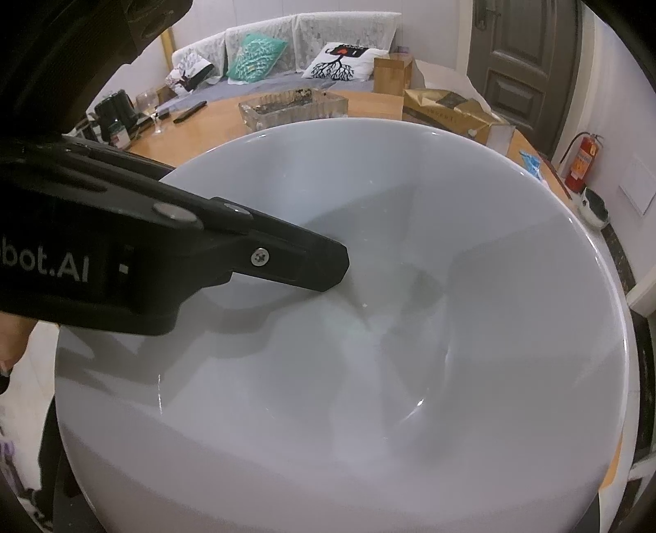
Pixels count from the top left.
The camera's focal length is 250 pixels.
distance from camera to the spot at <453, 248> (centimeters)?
8.3 centimeters
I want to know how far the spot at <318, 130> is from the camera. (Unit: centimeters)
8.0 centimeters
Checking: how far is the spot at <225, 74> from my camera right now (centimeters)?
131.2 centimeters
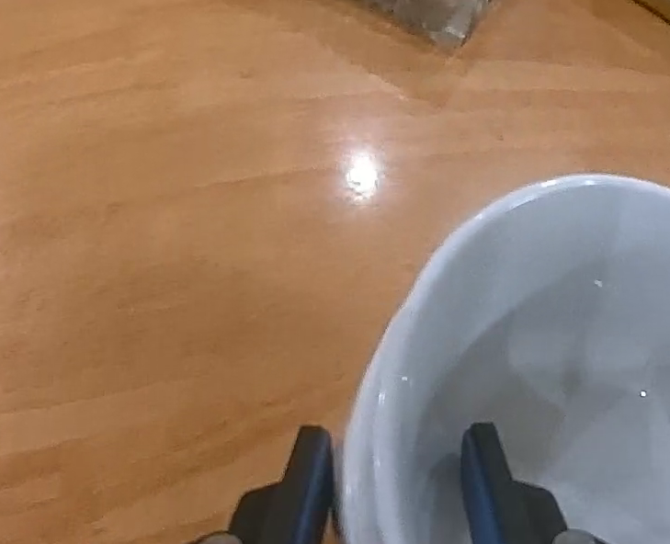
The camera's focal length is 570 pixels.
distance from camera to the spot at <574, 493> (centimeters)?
13.3 centimeters
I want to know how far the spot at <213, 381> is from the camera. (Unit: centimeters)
16.8 centimeters
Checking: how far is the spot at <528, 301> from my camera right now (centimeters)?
12.1 centimeters
